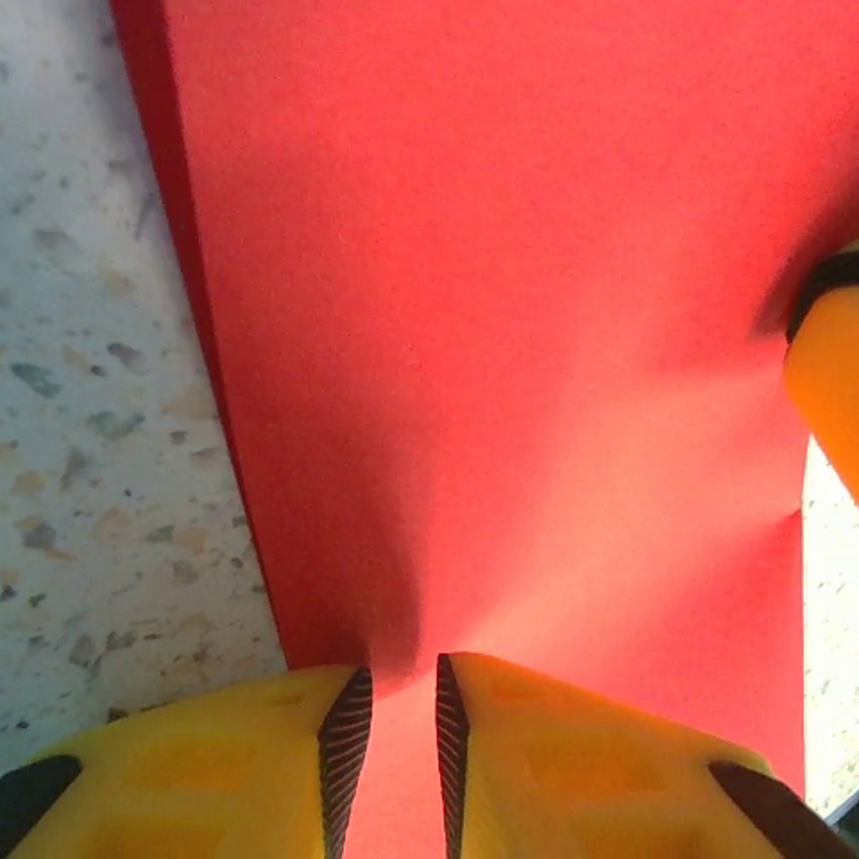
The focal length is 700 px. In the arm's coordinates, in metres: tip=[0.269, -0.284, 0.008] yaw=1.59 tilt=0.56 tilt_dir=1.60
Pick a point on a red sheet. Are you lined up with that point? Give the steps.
Red sheet: at (507, 233)
Going straight down, the gripper lands at: (388, 682)
Offset right in the picture ≈ 0.014 m
Offset up in the picture ≈ 0.058 m
Picture right, in the arm's axes = (cos(yaw), sin(yaw)) = (cos(1.59), sin(1.59)) = (-0.019, 1.000)
Picture up, in the arm's axes = (-sin(yaw), cos(yaw)) = (-1.000, -0.019)
Move = offset right × picture right + offset up × picture up = 0.014 × (-0.019, 1.000) + 0.058 × (-1.000, -0.019) = (-0.058, 0.013) m
New position = tip + move = (0.269, -0.284) + (-0.058, 0.013) = (0.211, -0.271) m
Length of the move = √((-0.058)² + 0.013²) = 0.059 m
Lined up (within 0.02 m)? 0.059 ≥ 0.02, so no
